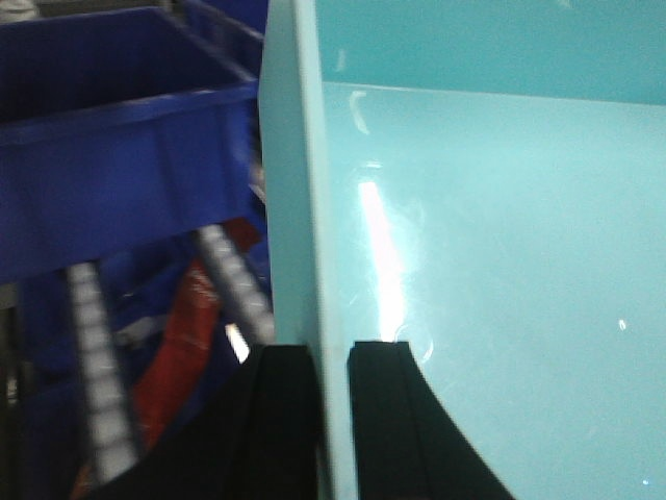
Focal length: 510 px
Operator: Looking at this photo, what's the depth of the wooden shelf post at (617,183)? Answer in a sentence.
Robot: I can't find the wooden shelf post in this picture.
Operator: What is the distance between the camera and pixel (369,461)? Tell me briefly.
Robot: 2.9 inches or so.
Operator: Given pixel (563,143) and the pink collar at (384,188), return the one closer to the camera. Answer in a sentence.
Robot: This photo doesn't show any pink collar.
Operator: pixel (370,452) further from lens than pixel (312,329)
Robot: No
